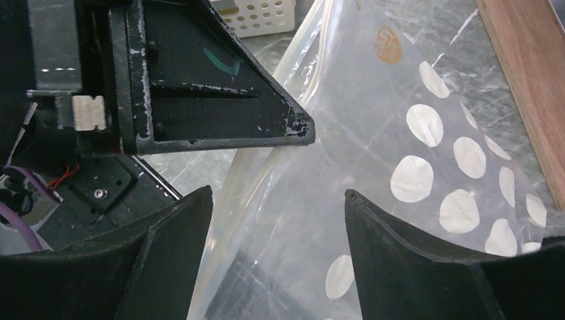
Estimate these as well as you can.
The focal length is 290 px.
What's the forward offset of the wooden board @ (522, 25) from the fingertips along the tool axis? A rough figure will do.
It's 0.24 m.

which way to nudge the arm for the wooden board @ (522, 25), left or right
right

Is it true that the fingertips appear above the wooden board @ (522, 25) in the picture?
No.

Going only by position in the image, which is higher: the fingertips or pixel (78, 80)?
Pixel (78, 80) is higher in the image.

